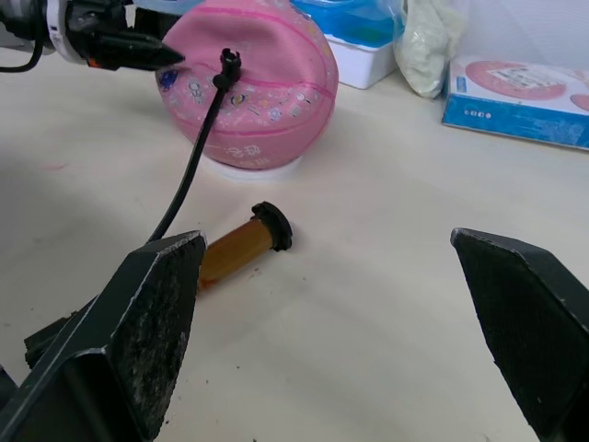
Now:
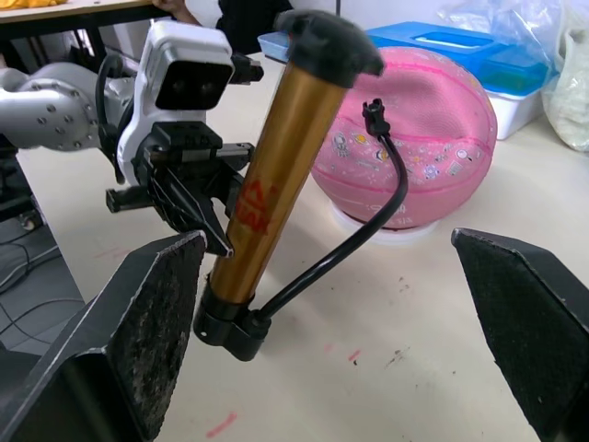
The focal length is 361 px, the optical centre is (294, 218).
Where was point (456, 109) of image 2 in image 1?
[293, 55]
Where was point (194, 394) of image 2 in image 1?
hidden
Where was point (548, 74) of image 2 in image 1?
[396, 27]
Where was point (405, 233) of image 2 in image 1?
[268, 174]
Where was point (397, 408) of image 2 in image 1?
[252, 318]
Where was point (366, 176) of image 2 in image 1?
[221, 120]
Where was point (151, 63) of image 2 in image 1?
out of view
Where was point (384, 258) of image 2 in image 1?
[249, 198]
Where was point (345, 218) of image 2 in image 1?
[214, 165]
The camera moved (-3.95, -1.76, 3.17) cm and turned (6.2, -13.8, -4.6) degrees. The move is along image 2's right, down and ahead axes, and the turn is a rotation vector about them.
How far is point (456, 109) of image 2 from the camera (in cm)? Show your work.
Same point in image 1: (293, 55)
Lens distortion: small
Corrected for the turn = (293, 55) rotated by (-6.2, 13.8, 4.6) degrees = (391, 100)
Parallax in x = 391 - 456 = -65 px
Pixels from centre = 391 - 294 = 97 px
Depth = (focal length * move right - pixels from centre * move ahead) / parallax = (361 * (-3.95) - 97 * 3.17) / (-65) = (-1425.95 - 307.49) / (-65) = -1733.44 / (-65) = 26.7 cm
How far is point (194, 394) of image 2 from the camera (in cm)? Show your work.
Same point in image 1: hidden, so can't triangulate
Depth ~ 23.5 cm
